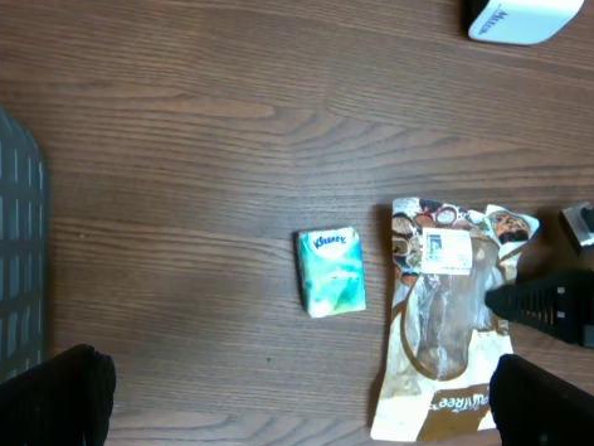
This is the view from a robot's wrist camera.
Q: is the spot at pixel (571, 137) nearer to camera compared to the spot at pixel (34, 200)
a: No b: Yes
A: a
Q: What's the spatial distance between the spot at pixel (181, 359) and the spot at pixel (259, 303)?
a: 0.085 meters b: 0.042 meters c: 0.174 meters
A: a
Q: How far is the spot at pixel (232, 282) to the spot at pixel (274, 276)?
a: 0.039 meters b: 0.061 meters c: 0.025 meters d: 0.096 meters
A: a
Q: What is the distance between the camera and the spot at pixel (232, 282)?
a: 0.221 meters b: 0.629 meters c: 0.373 meters d: 1.061 meters
A: c
Q: depth from camera for the spot at pixel (519, 407)
a: 0.044 meters b: 0.084 meters
A: b
Q: Compute the depth of the spot at pixel (259, 303) in camera coordinates.
a: 0.238 meters b: 0.593 meters c: 0.376 meters d: 0.935 meters
A: c
